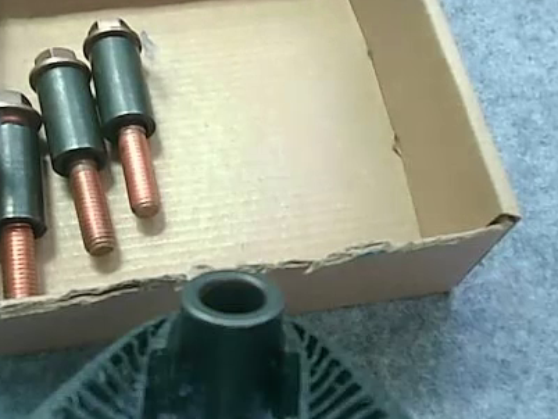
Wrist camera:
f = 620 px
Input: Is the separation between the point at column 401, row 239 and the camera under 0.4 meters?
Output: Yes.
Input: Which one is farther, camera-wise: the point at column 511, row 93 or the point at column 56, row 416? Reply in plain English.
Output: The point at column 511, row 93 is deeper.
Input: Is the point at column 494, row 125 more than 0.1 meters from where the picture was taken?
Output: Yes.
